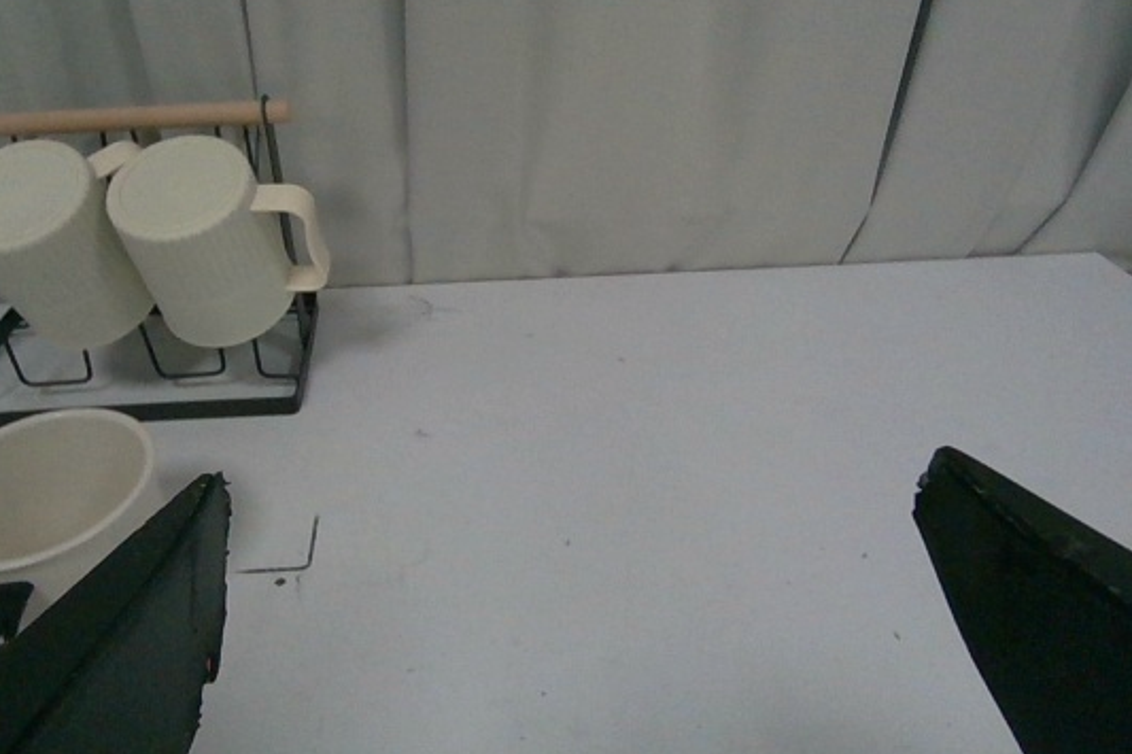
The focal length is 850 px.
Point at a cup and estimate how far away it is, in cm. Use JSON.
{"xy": [194, 215], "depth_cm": 41.9}
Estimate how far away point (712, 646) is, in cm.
37.1
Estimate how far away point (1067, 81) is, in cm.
55.6
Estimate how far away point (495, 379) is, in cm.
54.2
